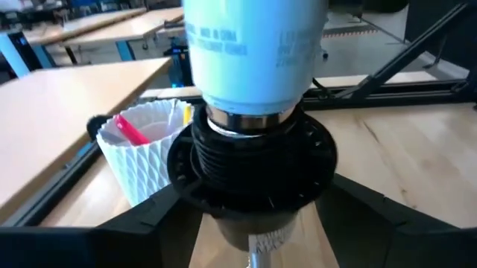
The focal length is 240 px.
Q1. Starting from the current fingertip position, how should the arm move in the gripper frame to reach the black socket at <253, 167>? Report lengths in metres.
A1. Left by 0.01 m; up by 0.02 m; back by 0.03 m

